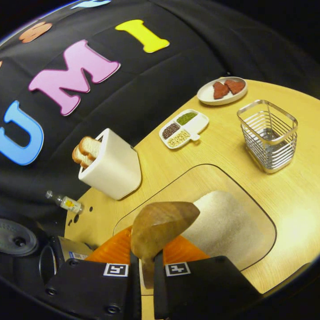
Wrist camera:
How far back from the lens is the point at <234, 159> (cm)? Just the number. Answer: 28.0
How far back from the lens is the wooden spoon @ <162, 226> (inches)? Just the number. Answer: 3.1
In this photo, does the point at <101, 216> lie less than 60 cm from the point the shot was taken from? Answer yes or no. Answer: Yes.
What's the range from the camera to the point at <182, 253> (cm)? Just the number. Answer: 8.1
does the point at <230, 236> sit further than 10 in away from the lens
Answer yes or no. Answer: No.
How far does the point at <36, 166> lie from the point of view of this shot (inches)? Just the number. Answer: 20.8
